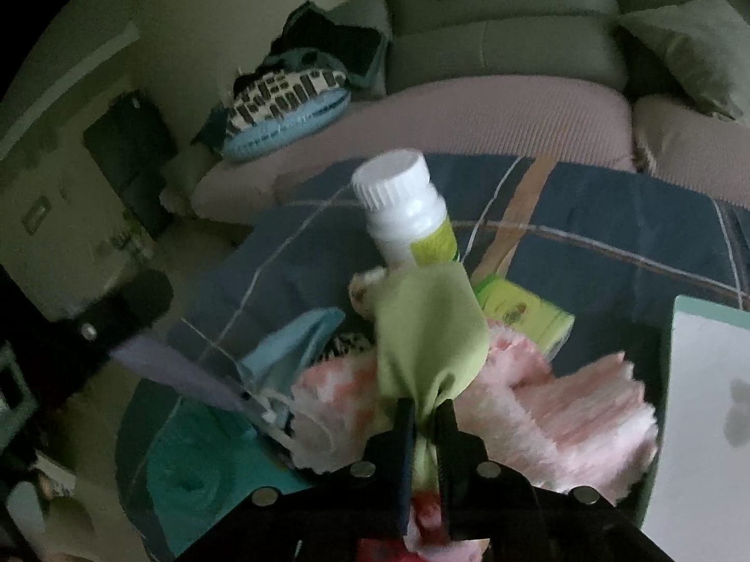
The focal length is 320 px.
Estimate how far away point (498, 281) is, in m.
0.194
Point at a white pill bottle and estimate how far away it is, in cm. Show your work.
Pixel: (410, 228)
Opposite edges: (367, 225), (442, 198)
Span in the image = √((442 - 367)² + (225 - 198)²) = 80 px
Actual span ≈ 5.3 cm
Distance from the camera = focal length · actual span / span in the image = 320 · 5.3 / 80 = 21.2 cm
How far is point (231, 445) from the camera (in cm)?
11.3
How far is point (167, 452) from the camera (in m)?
0.115
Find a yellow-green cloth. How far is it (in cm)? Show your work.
Pixel: (430, 324)
Opposite edges: (377, 376), (475, 376)
Span in the image = 475 - 377 = 98 px
Actual span ≈ 4.2 cm
Distance from the camera = focal length · actual span / span in the image = 320 · 4.2 / 98 = 13.7 cm
